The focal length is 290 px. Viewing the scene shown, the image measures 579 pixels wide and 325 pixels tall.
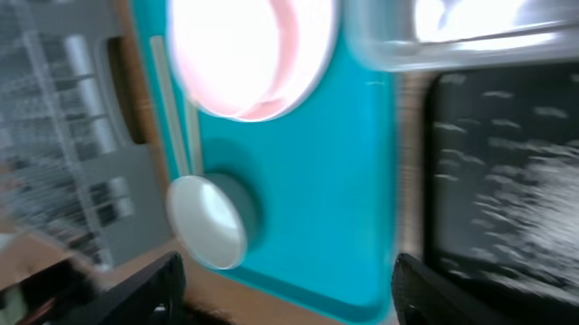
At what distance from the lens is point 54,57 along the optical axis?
0.345 metres

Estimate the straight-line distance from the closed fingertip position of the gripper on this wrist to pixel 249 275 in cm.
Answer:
32.8

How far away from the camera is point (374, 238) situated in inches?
11.00

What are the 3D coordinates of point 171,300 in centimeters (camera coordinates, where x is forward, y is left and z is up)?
(8.6, 3.4, -4.1)

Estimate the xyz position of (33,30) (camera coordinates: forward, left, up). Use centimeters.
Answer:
(32.8, 28.6, 14.8)

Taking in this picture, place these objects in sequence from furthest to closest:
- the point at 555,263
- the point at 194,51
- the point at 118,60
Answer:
the point at 118,60, the point at 194,51, the point at 555,263

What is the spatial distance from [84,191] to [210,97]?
23.2cm

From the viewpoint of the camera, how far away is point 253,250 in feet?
1.257

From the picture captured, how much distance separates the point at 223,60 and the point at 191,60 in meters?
0.034

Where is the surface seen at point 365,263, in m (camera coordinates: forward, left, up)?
(0.293, -0.079, -0.102)

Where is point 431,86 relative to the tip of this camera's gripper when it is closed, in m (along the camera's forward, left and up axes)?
(0.118, -0.106, 0.090)

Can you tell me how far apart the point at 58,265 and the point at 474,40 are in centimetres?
105.6

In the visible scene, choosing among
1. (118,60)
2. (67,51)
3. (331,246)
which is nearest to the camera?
(331,246)

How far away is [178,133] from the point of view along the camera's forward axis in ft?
1.276

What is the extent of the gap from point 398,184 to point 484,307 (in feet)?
0.644

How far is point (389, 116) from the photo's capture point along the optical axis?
234 mm

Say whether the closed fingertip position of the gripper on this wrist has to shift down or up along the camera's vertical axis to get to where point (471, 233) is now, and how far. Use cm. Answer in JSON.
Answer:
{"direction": "down", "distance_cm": 2.2}

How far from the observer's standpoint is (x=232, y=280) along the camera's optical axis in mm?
432

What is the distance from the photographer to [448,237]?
0.790 feet

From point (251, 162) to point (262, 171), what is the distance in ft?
0.057

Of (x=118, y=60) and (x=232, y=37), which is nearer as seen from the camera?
(x=232, y=37)

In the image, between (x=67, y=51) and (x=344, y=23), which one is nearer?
(x=344, y=23)

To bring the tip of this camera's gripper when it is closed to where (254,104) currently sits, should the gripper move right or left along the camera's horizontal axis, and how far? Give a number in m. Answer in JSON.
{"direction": "left", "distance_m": 0.032}

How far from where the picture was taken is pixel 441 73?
20.7 centimetres

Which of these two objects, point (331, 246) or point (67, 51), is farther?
point (67, 51)

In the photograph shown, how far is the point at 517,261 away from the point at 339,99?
18.5 centimetres

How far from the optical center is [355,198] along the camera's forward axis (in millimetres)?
278
